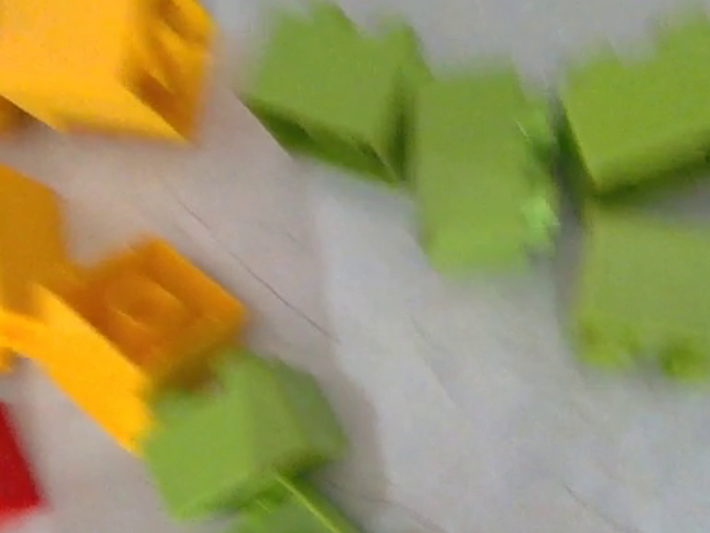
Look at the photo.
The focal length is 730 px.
If the photo were mistakenly rotated 180 degrees and then flipped top-to-bottom, which side of centre would the lime green brick @ <681, 294> be on, right or left? Return JSON. -> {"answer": "left"}
Tapping the lime green brick @ <681, 294> on its left side as the camera sees it: will that move the lime green brick @ <681, 294> away from the yellow-orange brick @ <131, 325>? Return JSON. -> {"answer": "yes"}
After a pan to centre the yellow-orange brick @ <131, 325> that goes twice as far as needed, on which side of centre does the yellow-orange brick @ <131, 325> end up, left or right? Return JSON. -> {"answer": "right"}
